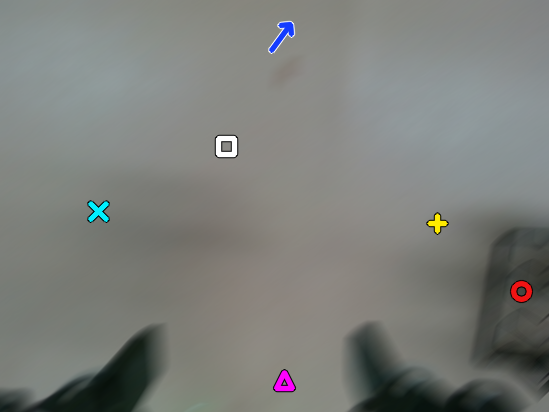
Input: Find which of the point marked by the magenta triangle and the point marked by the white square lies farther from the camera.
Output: point marked by the magenta triangle
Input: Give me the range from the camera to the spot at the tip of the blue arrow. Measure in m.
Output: 0.486
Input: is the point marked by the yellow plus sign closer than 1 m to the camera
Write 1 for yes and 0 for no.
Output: 1
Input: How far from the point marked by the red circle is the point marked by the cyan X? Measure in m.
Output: 0.726
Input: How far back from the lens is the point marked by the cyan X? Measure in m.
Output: 0.564
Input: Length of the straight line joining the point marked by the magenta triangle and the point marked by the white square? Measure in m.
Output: 0.435
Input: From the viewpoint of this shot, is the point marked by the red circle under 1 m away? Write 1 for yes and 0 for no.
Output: 1
